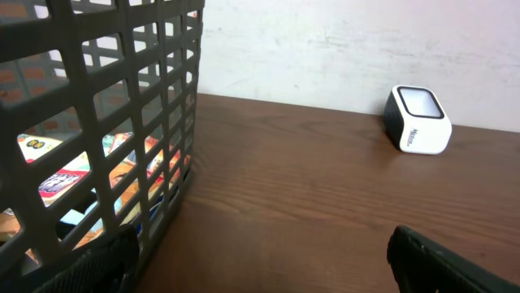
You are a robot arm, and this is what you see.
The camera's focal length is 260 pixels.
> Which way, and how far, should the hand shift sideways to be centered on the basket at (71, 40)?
left: 2.7 in
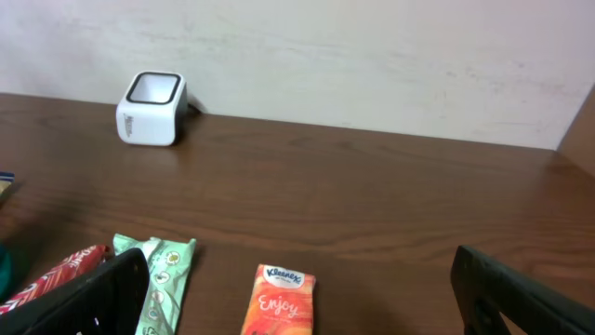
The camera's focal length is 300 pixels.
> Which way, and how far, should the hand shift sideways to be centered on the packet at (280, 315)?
left: 0.4 in
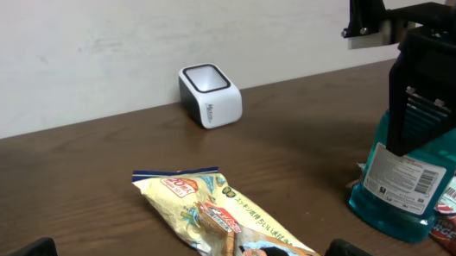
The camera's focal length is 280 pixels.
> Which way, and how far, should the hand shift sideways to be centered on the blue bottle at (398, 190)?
right: 7.8 in
